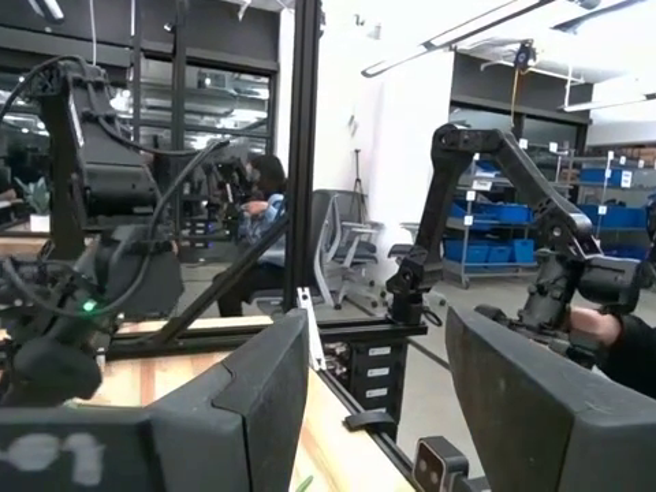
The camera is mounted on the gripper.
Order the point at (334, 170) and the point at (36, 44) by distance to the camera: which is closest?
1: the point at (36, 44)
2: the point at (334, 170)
1
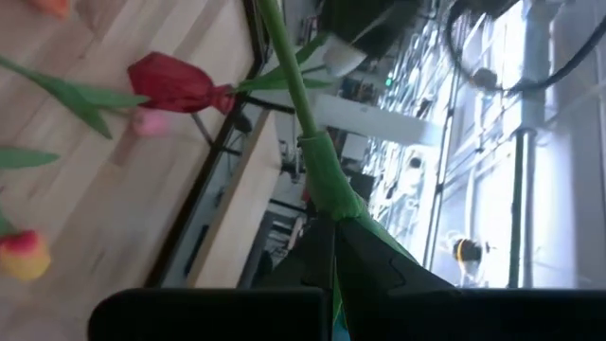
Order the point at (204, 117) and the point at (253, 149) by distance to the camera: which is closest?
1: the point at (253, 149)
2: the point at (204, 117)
1
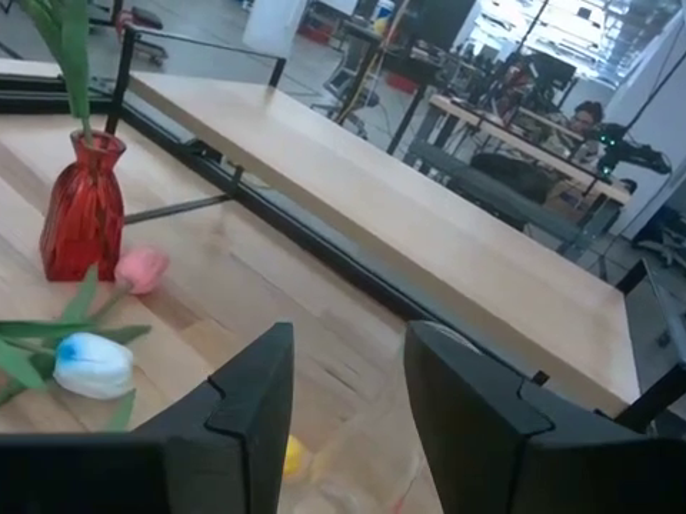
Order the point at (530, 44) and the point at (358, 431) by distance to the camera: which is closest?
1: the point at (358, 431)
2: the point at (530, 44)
1
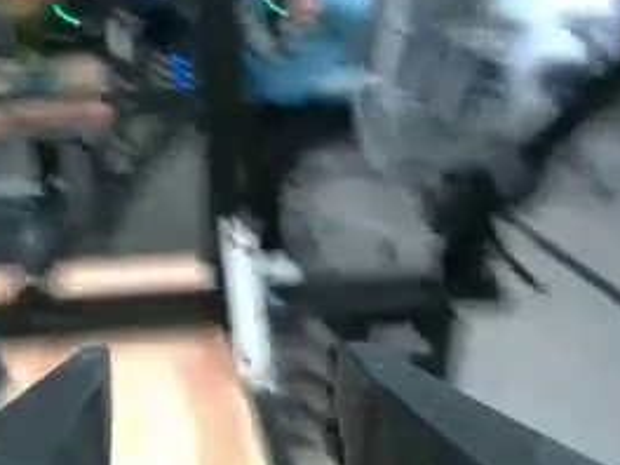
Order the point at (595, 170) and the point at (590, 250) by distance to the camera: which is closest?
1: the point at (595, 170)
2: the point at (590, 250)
2
